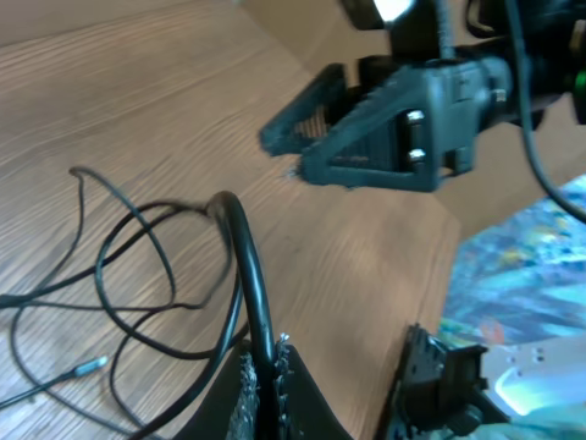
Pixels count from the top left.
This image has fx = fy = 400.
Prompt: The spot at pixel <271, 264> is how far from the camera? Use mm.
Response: 600 mm

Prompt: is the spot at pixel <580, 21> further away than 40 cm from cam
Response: No

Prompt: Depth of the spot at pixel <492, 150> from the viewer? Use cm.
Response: 87.1 cm

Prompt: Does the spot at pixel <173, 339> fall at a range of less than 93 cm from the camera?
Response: Yes

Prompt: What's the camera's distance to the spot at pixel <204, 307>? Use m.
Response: 0.503 m

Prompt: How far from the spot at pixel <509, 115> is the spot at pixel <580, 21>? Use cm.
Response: 6.7 cm

